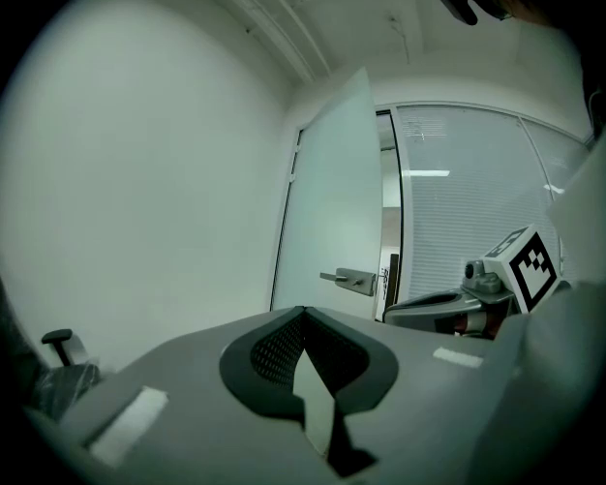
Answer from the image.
how about the door seen at (x=337, y=208), is it farther than 200 centimetres from the camera
Options: No | Yes
-> No
What distance is the surface at (x=427, y=190) from the camera at?
Options: 35.3 centimetres | 18.6 centimetres | 126.8 centimetres | 66.9 centimetres
-> 66.9 centimetres
How far away does the surface at (x=389, y=172) sit from the point where this was shot?
Options: 80.8 centimetres | 55.9 centimetres | 38.7 centimetres | 116.8 centimetres
-> 80.8 centimetres
Distance from camera: which is greater, the surface at (x=319, y=297) or the surface at (x=294, y=149)?
Options: the surface at (x=294, y=149) | the surface at (x=319, y=297)
-> the surface at (x=294, y=149)
Of the surface at (x=303, y=172) and the surface at (x=348, y=228), which one is farther from the camera?
Options: the surface at (x=303, y=172) | the surface at (x=348, y=228)
-> the surface at (x=303, y=172)
